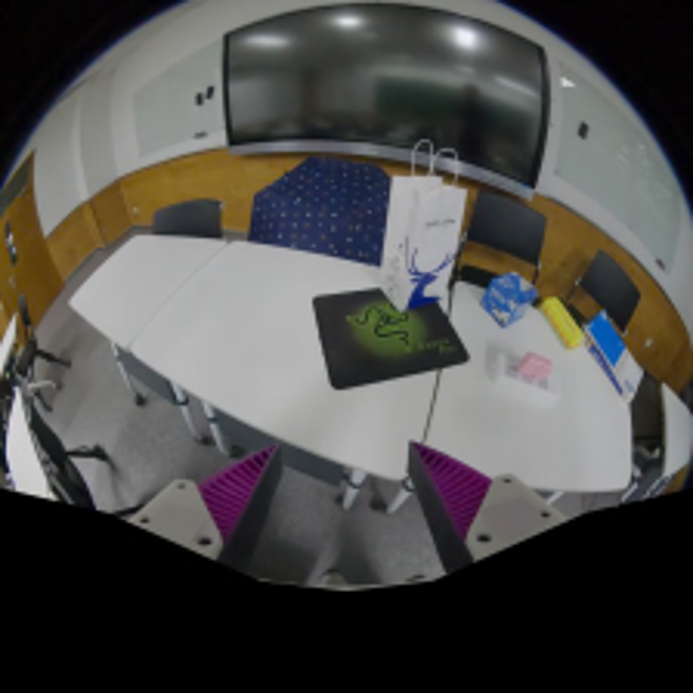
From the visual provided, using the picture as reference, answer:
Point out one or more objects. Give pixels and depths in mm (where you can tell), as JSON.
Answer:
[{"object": "large white table", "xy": [233, 326], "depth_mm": 569}, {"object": "white paper bag", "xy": [425, 224], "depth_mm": 444}, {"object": "black mat", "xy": [391, 335], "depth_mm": 563}, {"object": "big dark screen", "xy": [378, 85]}, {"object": "blue patterned panel", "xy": [320, 211], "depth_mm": 1038}]

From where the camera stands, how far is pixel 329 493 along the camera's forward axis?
103.9 cm

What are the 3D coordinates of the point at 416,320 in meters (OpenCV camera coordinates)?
(0.155, -0.056, 0.594)

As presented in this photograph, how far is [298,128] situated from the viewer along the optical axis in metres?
1.181

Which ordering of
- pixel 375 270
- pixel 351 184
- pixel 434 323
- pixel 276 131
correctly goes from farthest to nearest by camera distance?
pixel 276 131, pixel 351 184, pixel 375 270, pixel 434 323

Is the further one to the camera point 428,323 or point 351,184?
point 351,184

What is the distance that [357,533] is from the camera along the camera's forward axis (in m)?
0.931

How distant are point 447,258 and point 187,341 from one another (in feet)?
1.983

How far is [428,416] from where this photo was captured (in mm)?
461

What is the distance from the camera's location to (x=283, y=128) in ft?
3.916

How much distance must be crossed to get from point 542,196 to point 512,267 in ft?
1.864

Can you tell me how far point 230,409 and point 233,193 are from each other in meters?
1.924

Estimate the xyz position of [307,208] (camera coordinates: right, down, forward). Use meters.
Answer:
(-0.165, -0.576, 1.033)

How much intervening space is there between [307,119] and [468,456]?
5.598 ft

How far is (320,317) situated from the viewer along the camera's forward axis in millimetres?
588

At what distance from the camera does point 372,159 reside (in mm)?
1319

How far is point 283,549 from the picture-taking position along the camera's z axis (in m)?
0.863

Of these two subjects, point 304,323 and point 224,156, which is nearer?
point 304,323
